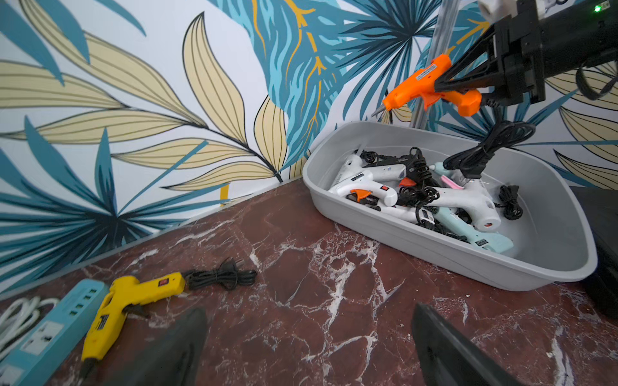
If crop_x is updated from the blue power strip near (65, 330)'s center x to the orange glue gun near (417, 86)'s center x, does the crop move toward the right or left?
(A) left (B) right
(B)
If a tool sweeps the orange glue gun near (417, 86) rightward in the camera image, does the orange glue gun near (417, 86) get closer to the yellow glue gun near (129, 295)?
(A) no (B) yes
(A)
